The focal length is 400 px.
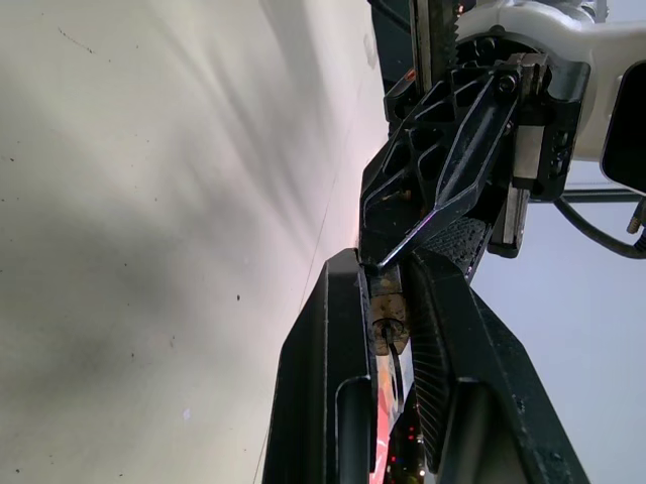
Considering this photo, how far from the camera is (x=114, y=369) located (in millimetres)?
128

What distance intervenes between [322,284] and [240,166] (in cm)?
14.1

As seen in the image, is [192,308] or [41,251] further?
[192,308]

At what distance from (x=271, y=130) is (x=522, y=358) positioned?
20.6 centimetres

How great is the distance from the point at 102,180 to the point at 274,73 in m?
0.155

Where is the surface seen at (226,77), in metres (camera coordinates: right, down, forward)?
(-0.044, -0.081, 0.194)

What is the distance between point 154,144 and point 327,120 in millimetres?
228

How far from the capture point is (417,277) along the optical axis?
0.256 feet

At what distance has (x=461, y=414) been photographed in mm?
60

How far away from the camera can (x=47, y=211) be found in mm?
108

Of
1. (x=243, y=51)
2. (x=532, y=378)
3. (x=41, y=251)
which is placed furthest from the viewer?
(x=243, y=51)

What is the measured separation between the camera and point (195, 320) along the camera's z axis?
6.54 inches

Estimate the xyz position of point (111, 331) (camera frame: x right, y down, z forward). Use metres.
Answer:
(-0.066, 0.029, 0.127)

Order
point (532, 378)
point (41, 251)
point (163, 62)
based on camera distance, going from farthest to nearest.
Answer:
1. point (163, 62)
2. point (41, 251)
3. point (532, 378)

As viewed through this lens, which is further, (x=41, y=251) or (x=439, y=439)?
(x=41, y=251)

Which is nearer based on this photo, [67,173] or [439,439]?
[439,439]

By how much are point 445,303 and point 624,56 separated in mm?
109

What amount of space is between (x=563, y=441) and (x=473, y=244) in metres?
0.085

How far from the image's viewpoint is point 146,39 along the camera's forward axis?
145 millimetres

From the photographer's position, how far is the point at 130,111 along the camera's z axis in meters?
0.138

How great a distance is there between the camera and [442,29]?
120 mm

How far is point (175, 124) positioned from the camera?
0.521 feet

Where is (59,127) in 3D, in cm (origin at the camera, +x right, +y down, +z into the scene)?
(-7.3, -3.3, 11.2)
